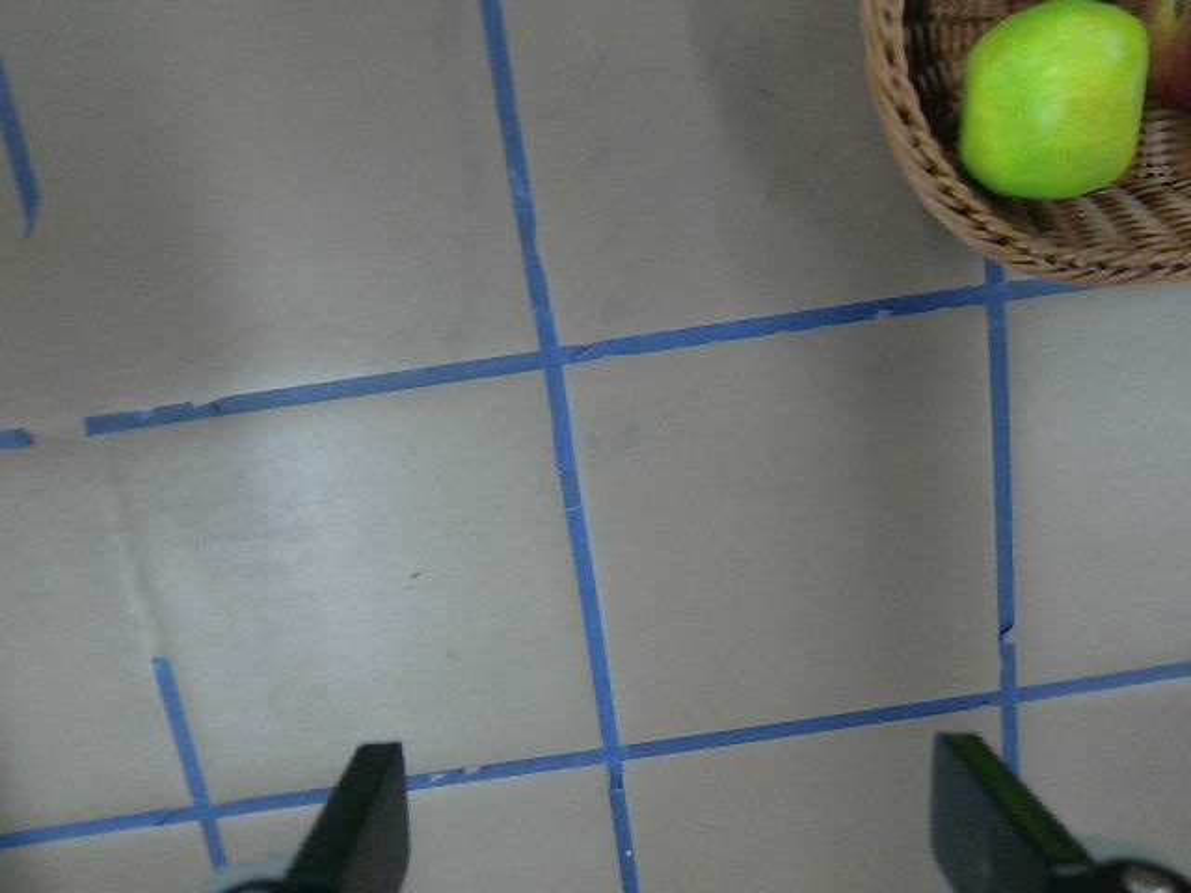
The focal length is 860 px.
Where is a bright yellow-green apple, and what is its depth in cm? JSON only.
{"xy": [1056, 75], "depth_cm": 37.4}
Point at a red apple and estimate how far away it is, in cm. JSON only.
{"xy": [1164, 73], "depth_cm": 38.7}
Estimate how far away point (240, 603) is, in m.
0.48
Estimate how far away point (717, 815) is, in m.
0.52
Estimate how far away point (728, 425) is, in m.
0.47
